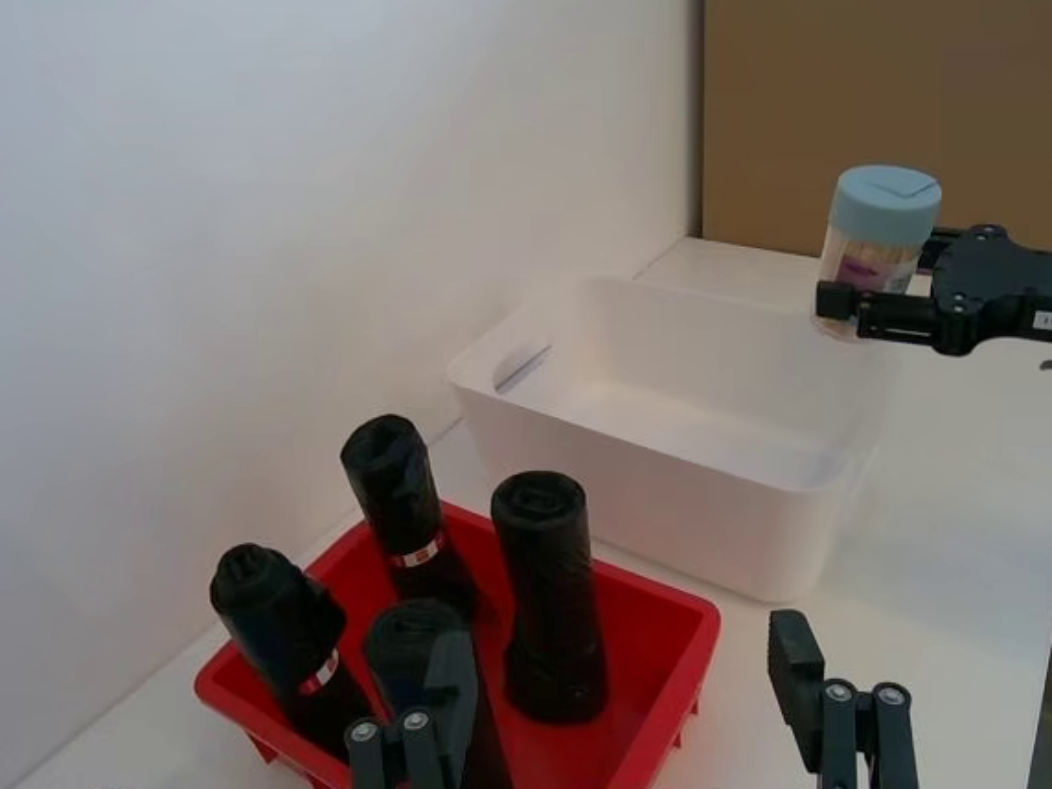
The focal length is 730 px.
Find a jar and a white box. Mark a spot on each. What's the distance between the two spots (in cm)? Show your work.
Jar: pixel (885, 206), depth ~ 34.7 cm
White box: pixel (712, 425), depth ~ 64.0 cm
Difference across the image ~ 11.8 cm
Depth difference = 64.0 - 34.7 = 29.3 cm
Straight-line distance = sqrt(difference across the image**2 + depth difference**2) = sqrt(11.8**2 + 29.3**2) = 31.6 cm
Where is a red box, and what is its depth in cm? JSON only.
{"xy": [659, 629], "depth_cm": 42.2}
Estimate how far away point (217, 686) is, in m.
0.387
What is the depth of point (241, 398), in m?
0.486
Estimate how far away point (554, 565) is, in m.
0.349
